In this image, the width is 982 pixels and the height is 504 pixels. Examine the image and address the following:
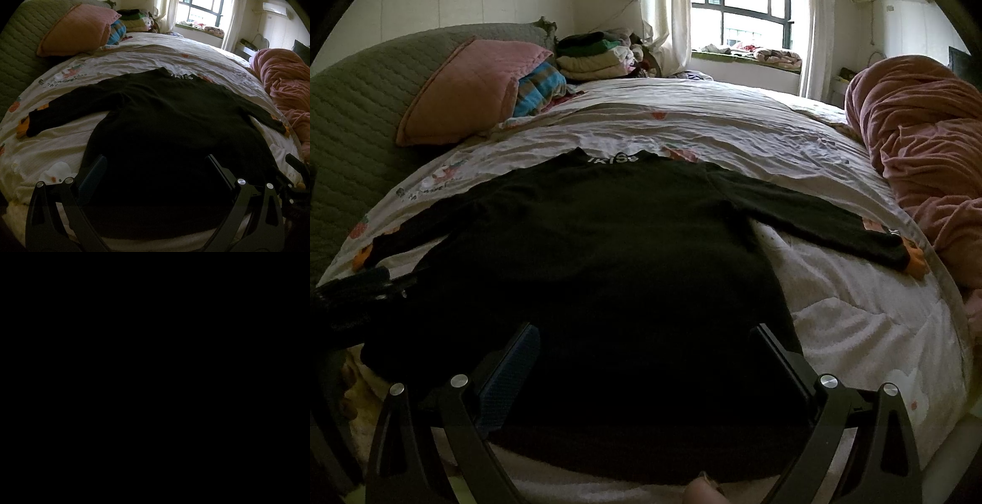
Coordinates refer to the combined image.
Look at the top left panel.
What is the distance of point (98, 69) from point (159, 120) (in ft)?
1.169

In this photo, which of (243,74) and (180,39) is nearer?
(243,74)

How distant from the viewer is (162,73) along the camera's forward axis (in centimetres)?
39.4

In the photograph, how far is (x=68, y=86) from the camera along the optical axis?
30.4cm

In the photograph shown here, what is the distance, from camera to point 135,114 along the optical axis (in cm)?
24.3

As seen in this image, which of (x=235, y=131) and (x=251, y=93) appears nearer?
(x=235, y=131)

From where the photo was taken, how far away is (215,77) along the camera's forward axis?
47.8 cm

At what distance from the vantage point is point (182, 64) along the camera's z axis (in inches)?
20.98

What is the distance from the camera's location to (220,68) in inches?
22.65

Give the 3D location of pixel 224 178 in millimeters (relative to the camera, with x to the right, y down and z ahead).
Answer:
(52, 41, 71)

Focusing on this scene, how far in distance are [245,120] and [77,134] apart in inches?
17.02

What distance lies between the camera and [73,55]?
48.3 centimetres

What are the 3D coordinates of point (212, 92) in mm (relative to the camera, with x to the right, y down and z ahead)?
(194, -104, 362)

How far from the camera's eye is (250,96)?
40.0cm

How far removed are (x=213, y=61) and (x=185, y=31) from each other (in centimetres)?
222.9

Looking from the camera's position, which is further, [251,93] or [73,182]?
[251,93]

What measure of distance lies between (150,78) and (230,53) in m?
1.785

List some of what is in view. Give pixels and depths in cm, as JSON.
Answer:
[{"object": "pale printed bedspread", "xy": [135, 56], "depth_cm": 51.6}]
